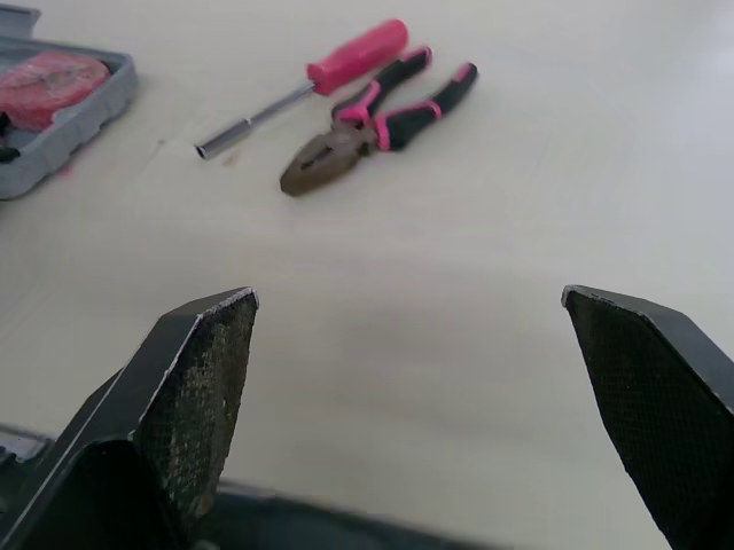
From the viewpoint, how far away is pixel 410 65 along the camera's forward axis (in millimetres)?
284

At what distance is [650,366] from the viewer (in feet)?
0.230

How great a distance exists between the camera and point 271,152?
0.247 metres

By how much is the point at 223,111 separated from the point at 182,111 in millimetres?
24

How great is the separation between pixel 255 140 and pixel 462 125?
0.121 meters

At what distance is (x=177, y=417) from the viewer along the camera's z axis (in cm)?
6.2

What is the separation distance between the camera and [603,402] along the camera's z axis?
86mm

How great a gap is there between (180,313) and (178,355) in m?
0.011

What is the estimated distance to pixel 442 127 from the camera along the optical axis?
26.4cm

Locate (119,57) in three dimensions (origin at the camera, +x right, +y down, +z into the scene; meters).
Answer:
(-0.151, -0.132, 0.270)

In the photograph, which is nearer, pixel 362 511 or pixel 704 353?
pixel 704 353

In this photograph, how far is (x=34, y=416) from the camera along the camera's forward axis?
6.08 inches

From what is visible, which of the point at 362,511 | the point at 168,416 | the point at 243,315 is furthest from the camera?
the point at 362,511

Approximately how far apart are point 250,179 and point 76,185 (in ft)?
0.292

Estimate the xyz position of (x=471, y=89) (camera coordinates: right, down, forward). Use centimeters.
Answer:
(6.7, -12.2, 29.4)

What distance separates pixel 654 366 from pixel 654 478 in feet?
0.058

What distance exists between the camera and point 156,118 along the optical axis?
0.267 metres

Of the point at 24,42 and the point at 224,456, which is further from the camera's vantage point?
the point at 24,42

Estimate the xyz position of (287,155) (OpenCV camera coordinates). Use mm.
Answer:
(-45, -66, 247)

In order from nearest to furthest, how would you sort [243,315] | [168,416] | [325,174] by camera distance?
[168,416]
[243,315]
[325,174]

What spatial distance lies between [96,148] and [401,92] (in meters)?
0.183

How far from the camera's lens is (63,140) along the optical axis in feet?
0.761
